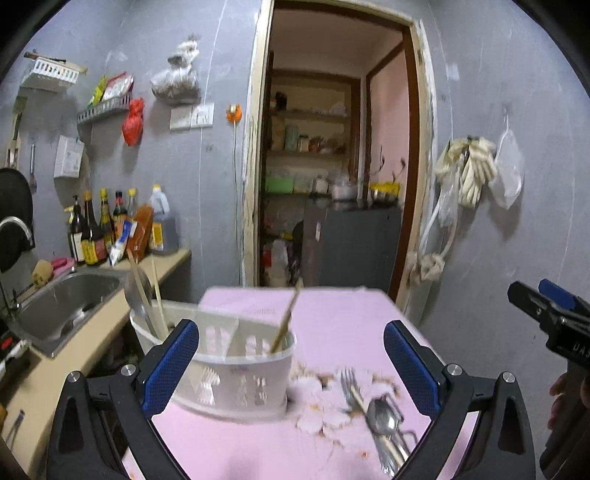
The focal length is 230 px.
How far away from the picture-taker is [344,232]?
47.89 inches

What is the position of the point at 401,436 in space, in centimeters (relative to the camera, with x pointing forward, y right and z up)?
(19.1, 13.6, -22.2)

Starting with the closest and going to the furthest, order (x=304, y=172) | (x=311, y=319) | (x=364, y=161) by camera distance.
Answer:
1. (x=311, y=319)
2. (x=364, y=161)
3. (x=304, y=172)

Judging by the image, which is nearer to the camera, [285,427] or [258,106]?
[285,427]

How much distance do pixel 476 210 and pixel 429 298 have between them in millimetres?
484

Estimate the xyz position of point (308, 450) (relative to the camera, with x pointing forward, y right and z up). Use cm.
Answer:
(19.1, 2.0, -22.3)

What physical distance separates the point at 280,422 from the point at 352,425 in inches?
3.59

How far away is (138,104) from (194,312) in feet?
2.790

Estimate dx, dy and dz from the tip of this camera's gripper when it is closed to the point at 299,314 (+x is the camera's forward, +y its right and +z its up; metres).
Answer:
(0.336, 0.018, -0.084)

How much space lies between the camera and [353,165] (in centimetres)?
187.8

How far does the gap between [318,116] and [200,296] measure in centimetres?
186.2

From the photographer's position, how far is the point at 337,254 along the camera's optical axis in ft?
4.112

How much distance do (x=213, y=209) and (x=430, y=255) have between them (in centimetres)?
85.5

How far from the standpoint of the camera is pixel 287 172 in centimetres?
202.3

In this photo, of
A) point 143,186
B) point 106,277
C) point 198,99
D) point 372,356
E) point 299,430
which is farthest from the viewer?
point 143,186

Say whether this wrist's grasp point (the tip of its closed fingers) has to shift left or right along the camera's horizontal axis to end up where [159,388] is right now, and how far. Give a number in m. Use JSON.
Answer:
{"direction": "left", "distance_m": 0.048}

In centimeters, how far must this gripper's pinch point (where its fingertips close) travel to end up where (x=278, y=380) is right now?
12.3

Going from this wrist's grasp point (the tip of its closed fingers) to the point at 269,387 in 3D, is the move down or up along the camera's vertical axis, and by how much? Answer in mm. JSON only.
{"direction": "down", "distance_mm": 101}

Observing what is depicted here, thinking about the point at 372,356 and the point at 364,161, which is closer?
the point at 372,356

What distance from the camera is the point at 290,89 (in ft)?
5.724

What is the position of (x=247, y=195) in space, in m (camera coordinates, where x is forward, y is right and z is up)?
(0.781, -0.156, 0.222)

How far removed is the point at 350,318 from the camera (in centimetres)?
46.5

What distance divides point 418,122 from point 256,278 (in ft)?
3.253

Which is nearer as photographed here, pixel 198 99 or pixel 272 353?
pixel 272 353

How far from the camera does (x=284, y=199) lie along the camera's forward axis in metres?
2.025

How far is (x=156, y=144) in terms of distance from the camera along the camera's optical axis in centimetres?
66.7

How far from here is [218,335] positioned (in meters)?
0.261
